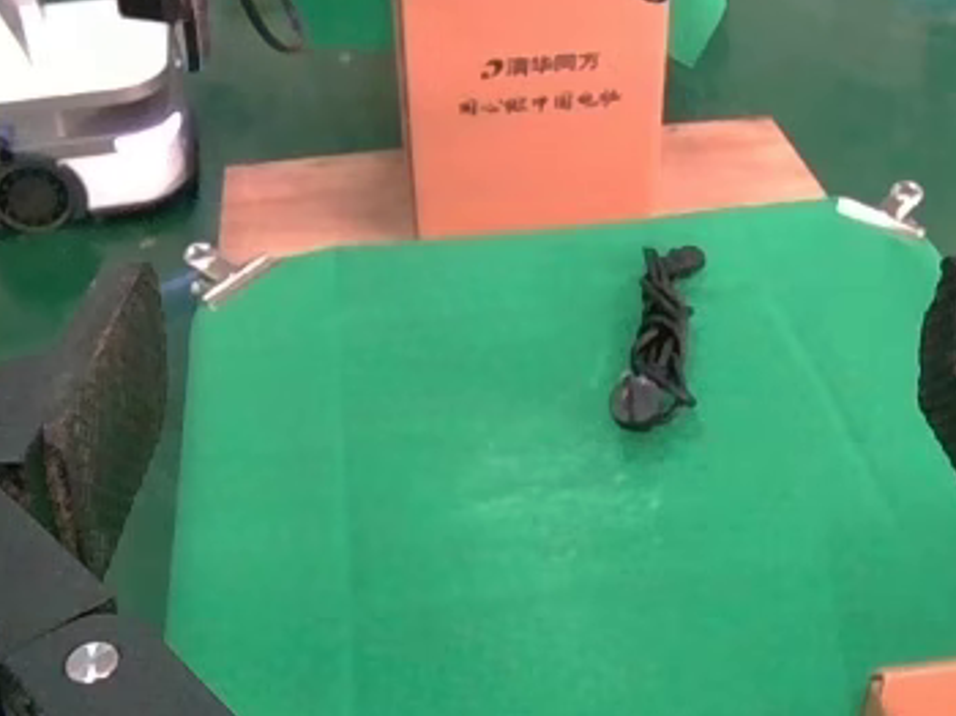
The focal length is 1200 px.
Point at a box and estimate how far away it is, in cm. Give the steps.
Pixel: (528, 34)
Edges: (400, 64), (665, 54)
Apparent span = sqrt((665 - 400)^2 + (64 - 54)^2) = 265 px
Actual span ≈ 30.2 cm
Depth = focal length * actual span / apparent span = 1200 * 30.2 / 265 = 136.8 cm
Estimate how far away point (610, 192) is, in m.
1.463
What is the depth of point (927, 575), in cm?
71.8
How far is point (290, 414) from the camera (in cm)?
85.3
